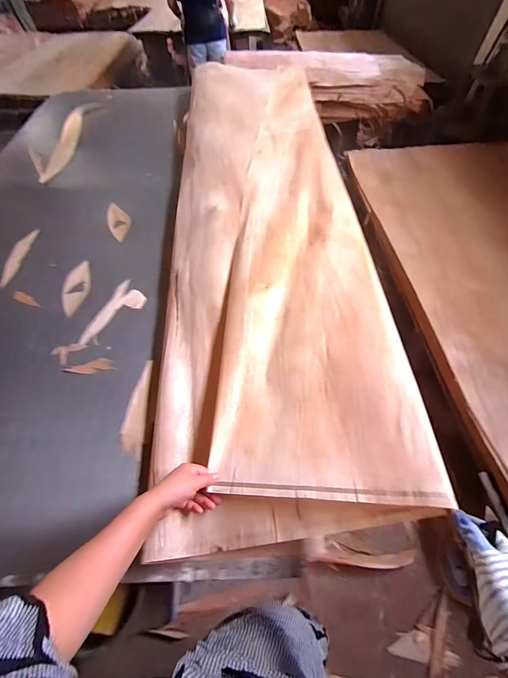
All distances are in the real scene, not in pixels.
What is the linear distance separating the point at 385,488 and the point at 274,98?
1812 millimetres

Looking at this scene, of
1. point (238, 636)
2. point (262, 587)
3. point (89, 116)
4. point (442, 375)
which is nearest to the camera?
point (238, 636)

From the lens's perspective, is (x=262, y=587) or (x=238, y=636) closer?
(x=238, y=636)

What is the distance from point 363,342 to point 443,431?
1116mm

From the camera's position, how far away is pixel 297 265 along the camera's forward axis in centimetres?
82.9

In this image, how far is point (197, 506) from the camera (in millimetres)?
554

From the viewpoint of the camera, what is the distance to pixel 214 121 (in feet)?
4.662

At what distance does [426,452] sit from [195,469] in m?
0.375

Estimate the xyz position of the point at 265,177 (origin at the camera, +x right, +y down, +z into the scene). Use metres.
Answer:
(0.038, -0.553, 1.104)

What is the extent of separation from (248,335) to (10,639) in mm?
560

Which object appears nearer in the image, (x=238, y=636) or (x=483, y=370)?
(x=238, y=636)

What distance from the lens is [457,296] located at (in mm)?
1585

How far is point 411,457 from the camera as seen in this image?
1.618 feet

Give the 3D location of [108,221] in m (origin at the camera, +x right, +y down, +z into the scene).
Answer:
(-0.534, -0.434, 1.183)

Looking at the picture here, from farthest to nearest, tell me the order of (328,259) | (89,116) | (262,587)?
(89,116) > (262,587) > (328,259)

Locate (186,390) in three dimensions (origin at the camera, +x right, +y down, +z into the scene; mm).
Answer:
(-147, 112, 704)

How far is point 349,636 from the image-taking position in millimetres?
1075

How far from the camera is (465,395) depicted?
4.110 feet

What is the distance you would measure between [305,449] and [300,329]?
25.7 cm

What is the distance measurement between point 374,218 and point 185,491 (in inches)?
78.53

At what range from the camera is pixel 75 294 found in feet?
3.130

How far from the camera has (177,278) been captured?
0.920m

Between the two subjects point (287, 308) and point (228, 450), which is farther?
point (287, 308)
